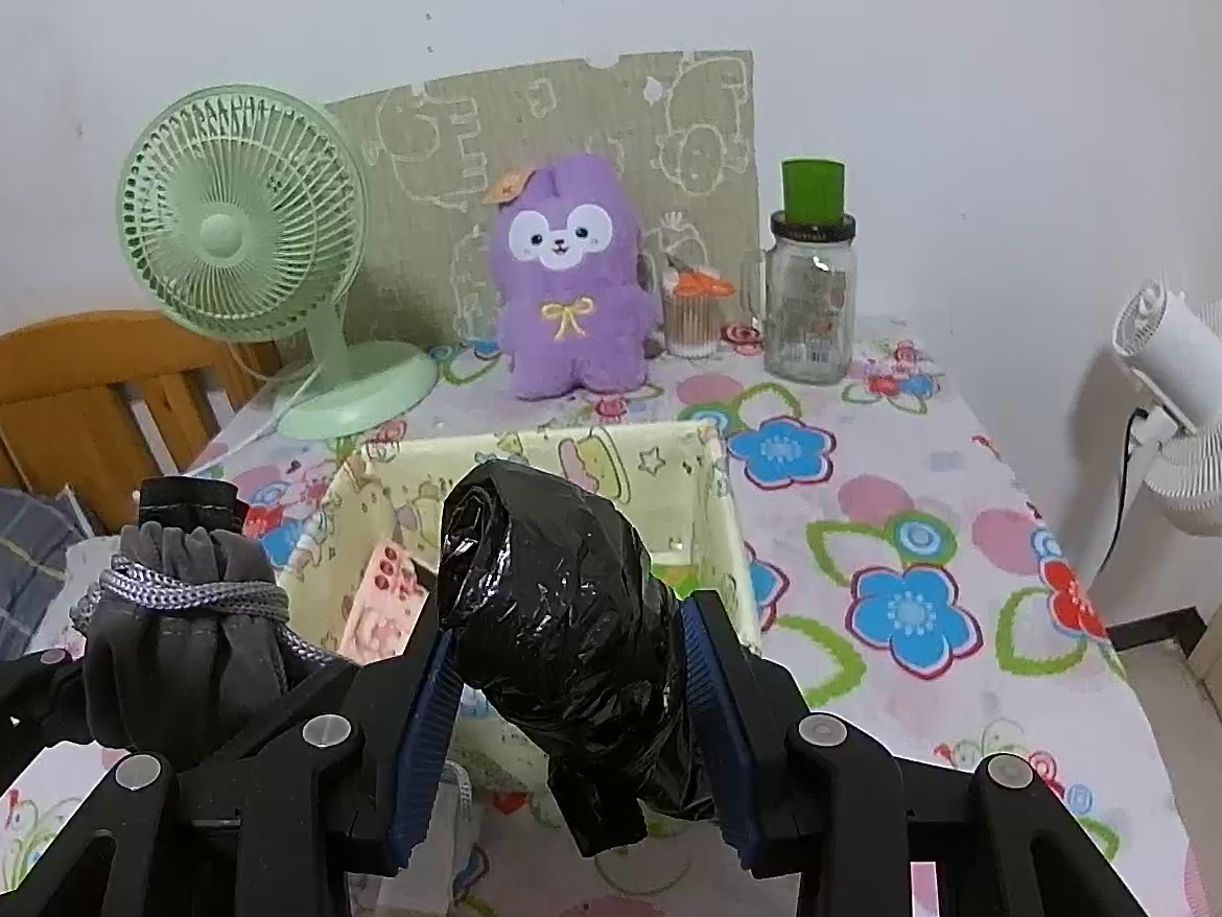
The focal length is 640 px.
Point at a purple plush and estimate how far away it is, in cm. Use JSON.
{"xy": [574, 321], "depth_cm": 52.9}
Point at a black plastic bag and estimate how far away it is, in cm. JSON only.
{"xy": [557, 608], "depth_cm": 8.9}
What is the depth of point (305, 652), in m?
0.126
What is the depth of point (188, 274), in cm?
42.6
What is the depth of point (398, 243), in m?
0.642
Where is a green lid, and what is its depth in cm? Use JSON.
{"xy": [813, 184], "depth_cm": 44.7}
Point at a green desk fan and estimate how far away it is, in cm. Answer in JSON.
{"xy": [243, 203], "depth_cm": 39.8}
